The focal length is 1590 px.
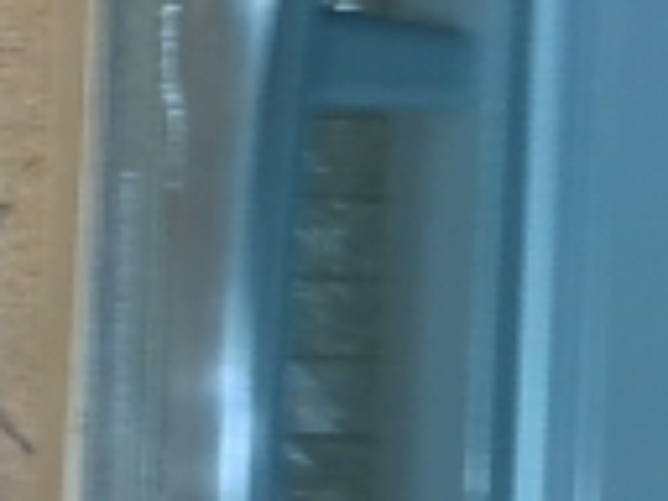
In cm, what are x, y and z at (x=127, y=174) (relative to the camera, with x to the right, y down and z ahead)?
(-5.0, -1.8, 38.8)

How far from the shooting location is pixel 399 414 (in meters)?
0.265

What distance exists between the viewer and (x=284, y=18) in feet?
0.723

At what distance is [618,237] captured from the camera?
0.250 m

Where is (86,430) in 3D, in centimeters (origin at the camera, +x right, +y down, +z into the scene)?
(-6.3, 4.6, 40.4)

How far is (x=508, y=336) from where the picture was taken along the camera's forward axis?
0.819ft

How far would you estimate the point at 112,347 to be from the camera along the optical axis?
39.4 cm

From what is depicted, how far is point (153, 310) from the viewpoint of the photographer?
1.264ft

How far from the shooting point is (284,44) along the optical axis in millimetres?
221

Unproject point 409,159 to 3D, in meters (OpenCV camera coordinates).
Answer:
(0.012, -0.015, 0.259)

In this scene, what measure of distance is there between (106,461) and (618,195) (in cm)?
18.9

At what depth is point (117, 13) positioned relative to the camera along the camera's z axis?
0.386 meters

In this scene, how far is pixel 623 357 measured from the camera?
0.828ft

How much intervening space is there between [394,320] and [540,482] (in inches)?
1.42

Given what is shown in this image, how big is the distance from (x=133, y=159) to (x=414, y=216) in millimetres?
143

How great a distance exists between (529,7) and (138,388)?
17.9cm

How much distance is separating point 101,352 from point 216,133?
0.599 ft

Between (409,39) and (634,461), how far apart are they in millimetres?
76
